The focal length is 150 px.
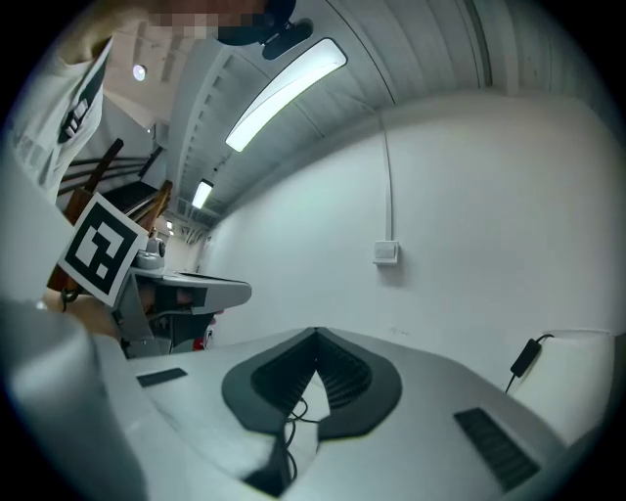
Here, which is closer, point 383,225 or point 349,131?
point 383,225

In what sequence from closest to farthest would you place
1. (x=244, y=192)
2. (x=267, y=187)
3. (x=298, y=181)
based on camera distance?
(x=298, y=181) → (x=267, y=187) → (x=244, y=192)

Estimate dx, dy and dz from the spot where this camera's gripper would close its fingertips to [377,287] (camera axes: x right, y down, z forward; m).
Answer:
(0.226, 0.067, 0.387)

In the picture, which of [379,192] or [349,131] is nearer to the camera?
[379,192]

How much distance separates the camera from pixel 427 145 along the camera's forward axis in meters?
0.50

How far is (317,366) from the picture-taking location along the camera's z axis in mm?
95

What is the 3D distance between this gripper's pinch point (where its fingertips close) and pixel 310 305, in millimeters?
577

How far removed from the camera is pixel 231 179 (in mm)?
1936

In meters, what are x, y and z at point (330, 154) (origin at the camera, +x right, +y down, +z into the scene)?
(0.110, -0.726, 0.961)

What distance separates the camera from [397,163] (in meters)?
0.58

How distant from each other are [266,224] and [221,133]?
51.05 inches

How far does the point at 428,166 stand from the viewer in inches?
18.87

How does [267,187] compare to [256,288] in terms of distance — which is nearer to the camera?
[256,288]

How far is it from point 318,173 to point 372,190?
48.7 centimetres

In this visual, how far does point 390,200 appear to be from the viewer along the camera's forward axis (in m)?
0.56

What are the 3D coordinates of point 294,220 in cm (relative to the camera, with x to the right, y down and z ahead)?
(-13.2, -21.2, 94.4)

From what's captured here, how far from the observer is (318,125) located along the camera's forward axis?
1.10 metres

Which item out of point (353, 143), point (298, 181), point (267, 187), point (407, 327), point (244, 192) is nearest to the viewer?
point (407, 327)

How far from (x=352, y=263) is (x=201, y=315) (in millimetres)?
531

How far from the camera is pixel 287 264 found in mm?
854

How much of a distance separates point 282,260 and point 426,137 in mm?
1043

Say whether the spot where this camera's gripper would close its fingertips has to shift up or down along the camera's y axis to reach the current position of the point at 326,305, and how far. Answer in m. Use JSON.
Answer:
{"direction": "down", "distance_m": 0.169}

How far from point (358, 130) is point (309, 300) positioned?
45.62 inches

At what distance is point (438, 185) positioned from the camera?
43.9 cm

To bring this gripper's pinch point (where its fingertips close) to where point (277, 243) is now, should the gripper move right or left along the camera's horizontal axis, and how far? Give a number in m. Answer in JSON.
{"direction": "left", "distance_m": 0.253}

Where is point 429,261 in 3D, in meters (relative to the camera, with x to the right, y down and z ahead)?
(0.368, 0.027, 0.405)

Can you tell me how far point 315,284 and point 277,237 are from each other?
1.660 ft
